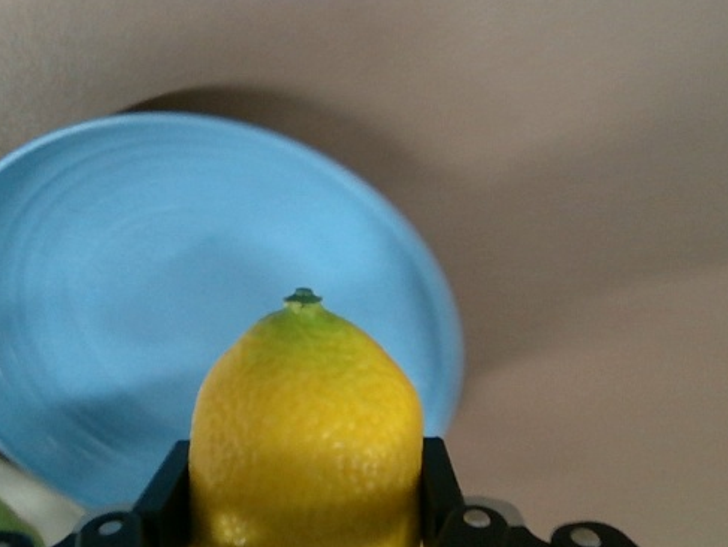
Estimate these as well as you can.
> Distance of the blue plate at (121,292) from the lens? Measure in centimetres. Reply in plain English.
The blue plate at (121,292) has a depth from the camera of 23.5 cm.
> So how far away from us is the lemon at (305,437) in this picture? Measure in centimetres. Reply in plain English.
Measured from the camera, the lemon at (305,437) is 13.3 cm away.
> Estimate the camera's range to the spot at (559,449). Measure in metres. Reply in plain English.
From the viewpoint of this photo, the spot at (559,449) is 0.287 m away.
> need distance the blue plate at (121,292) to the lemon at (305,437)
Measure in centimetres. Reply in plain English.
The vector from the blue plate at (121,292) to the lemon at (305,437) has a length of 13.7 cm.
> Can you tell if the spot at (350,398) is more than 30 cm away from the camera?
No.
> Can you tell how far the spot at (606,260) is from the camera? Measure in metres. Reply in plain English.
The depth of the spot at (606,260) is 0.234 m.
